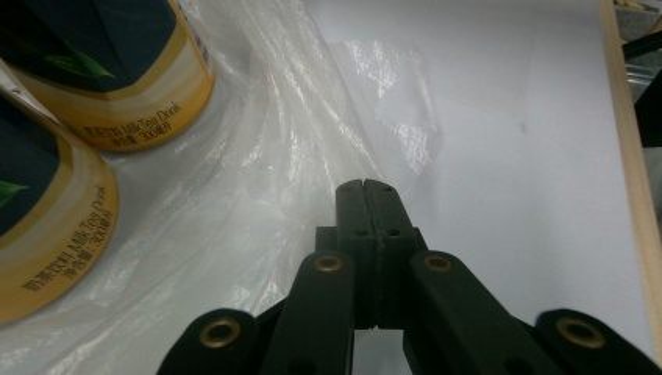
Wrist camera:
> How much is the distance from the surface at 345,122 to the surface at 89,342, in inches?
3.7 inches.
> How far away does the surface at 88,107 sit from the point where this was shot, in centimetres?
10.4 centimetres.
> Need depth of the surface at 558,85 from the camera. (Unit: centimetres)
14.8 centimetres.
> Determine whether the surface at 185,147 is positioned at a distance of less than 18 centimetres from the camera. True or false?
True.
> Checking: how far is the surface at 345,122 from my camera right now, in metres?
0.116 metres.
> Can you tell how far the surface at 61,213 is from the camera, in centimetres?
9.0 centimetres.
